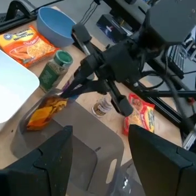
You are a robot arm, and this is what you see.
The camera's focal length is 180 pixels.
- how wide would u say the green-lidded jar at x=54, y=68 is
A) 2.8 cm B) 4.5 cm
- B)
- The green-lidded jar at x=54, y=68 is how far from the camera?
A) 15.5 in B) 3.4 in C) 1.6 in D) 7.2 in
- A)
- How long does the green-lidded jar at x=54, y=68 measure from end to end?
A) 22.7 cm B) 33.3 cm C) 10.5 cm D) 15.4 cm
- C)
